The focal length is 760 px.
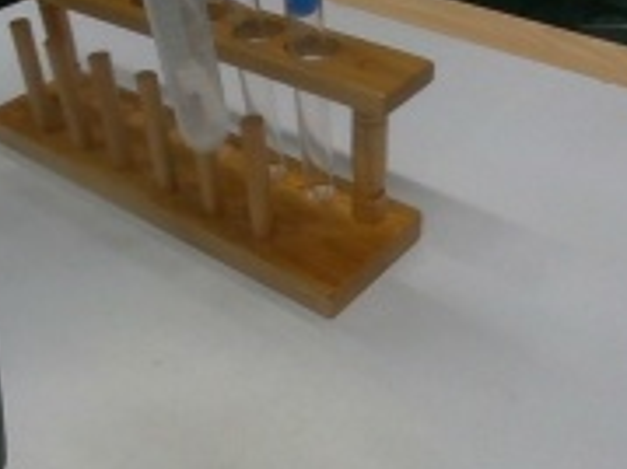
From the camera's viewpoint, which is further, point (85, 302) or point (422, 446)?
point (85, 302)

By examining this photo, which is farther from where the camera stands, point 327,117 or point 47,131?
point 47,131

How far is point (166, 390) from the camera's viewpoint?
27.9 cm

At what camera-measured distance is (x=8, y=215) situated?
368 millimetres

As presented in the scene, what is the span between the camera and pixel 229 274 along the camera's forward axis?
33.1 cm

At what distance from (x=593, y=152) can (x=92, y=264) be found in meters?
0.257

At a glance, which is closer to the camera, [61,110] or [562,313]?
[562,313]

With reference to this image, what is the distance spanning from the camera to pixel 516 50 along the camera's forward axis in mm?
539

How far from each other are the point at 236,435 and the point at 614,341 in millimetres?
150

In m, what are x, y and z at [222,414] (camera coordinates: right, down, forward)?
(-0.033, 0.065, 0.270)

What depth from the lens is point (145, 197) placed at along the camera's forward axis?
1.159 feet

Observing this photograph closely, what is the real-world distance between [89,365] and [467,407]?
0.472ft

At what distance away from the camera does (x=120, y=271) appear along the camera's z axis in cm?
33.4

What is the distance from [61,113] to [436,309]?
22.5cm

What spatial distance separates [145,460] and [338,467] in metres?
0.066

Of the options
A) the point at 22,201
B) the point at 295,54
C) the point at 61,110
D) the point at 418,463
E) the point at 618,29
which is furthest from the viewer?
the point at 618,29

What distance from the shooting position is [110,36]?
520 millimetres

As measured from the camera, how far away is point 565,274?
0.326m

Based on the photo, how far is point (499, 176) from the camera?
15.11 inches

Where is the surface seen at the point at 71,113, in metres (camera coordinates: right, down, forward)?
(-0.121, -0.060, 0.383)

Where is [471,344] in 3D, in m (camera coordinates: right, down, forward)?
(0.061, 0.043, 0.295)

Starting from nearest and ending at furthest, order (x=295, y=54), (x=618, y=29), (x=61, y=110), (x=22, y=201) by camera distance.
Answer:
(x=295, y=54)
(x=22, y=201)
(x=61, y=110)
(x=618, y=29)

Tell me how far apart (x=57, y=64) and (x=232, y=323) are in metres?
0.173
